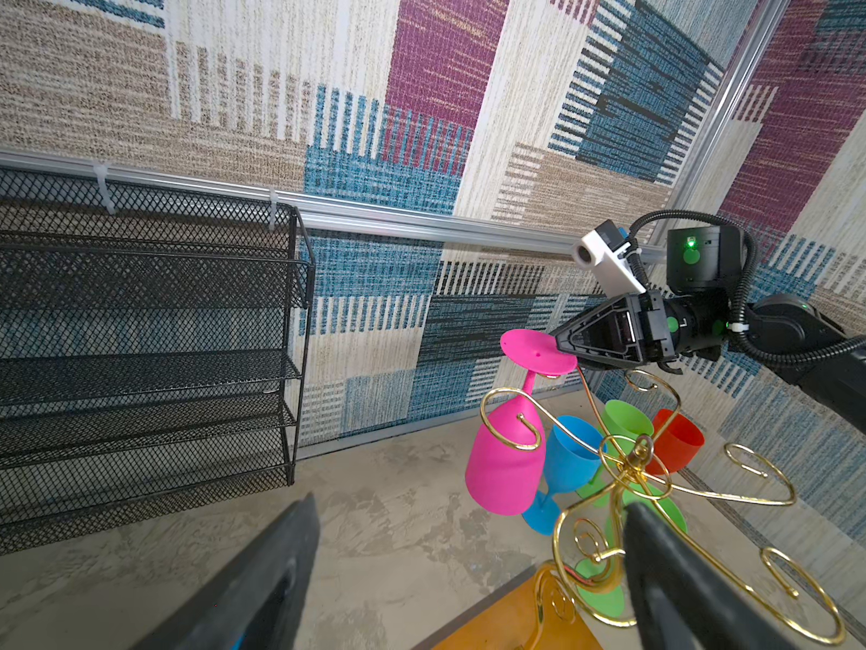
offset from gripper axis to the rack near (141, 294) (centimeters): 32.9 to the left and 6.1 down
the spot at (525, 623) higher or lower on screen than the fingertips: lower
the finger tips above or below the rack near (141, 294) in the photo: below
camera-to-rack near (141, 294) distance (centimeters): 37.0
